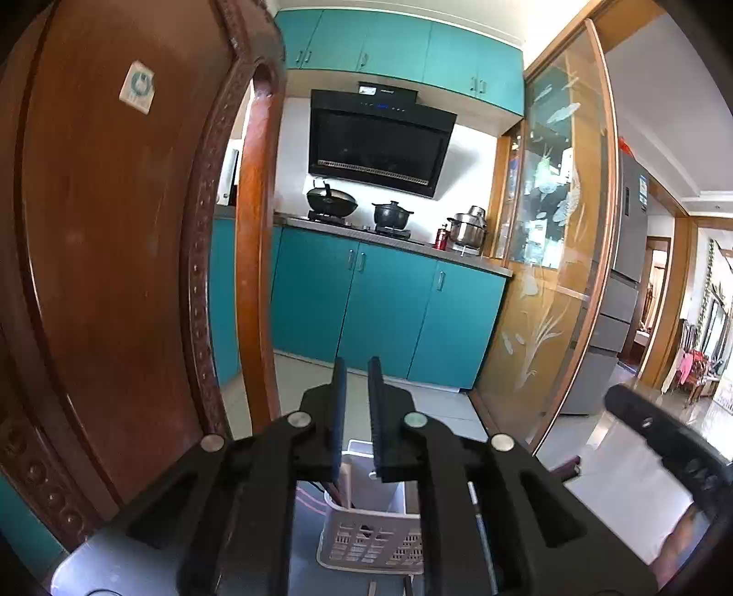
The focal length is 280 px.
### camera to point (137, 225) longer than camera to point (330, 134)? Answer yes or no.
No.

### What's the distance to point (408, 113) from the camera position?
Around 1.4 m.

### In terms of depth, which comes first from the camera: point (533, 153) or point (320, 450)?
Point (320, 450).

### Is point (376, 214) in excess of 0.9 m from the lens? Answer yes or no.
Yes.

